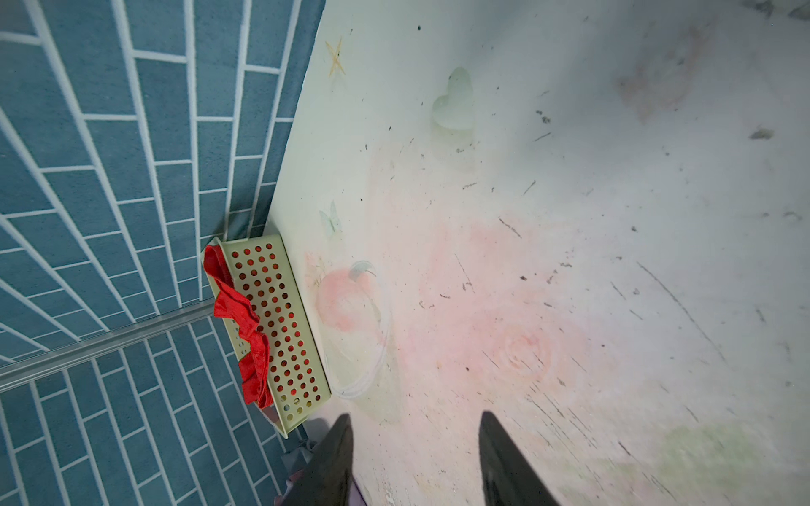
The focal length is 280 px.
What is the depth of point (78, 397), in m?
0.554
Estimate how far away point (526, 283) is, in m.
0.178
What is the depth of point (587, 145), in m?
0.137
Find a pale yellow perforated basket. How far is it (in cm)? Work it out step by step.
Position in the image: (257, 260)
Endpoints: (246, 239), (302, 422)
Apparent size = sqrt((302 - 246)^2 + (422 - 239)^2) = 191 px
Real size: about 26.8 cm
Depth = focal length * real size / apparent size = 280 * 26.8 / 191 = 39.3 cm
